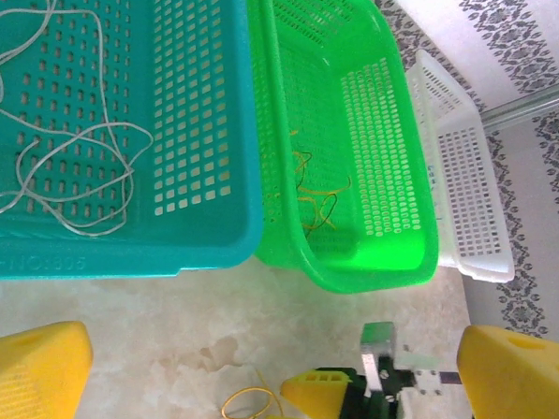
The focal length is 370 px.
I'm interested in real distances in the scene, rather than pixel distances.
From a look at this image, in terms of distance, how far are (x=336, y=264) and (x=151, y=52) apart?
305 millimetres

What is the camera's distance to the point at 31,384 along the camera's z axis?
0.237 feet

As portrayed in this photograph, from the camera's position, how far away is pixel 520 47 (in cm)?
63.6

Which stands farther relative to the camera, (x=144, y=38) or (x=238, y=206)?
(x=144, y=38)

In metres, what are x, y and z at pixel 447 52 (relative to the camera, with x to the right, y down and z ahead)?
(0.292, -0.274, 0.643)

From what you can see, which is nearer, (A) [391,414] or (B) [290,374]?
(A) [391,414]

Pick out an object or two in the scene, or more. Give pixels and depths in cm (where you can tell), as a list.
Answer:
- cream-white cable [104,127]
- yellow-orange cable [316,203]
- green basket [371,261]: 48.0 cm
- teal basket [118,256]: 17.0 cm

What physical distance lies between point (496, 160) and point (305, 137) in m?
0.560

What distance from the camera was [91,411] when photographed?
23.7cm

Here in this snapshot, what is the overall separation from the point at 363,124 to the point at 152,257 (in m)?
0.409

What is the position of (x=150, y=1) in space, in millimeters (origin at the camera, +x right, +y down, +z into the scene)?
(-117, -189, 328)

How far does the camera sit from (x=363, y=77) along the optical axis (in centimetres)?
52.6

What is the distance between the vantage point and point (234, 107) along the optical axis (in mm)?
255

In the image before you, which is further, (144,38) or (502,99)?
(502,99)

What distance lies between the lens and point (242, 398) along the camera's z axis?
0.320m

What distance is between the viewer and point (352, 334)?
0.449 m

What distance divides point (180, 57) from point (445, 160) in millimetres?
596

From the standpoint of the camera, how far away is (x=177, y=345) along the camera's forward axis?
289mm
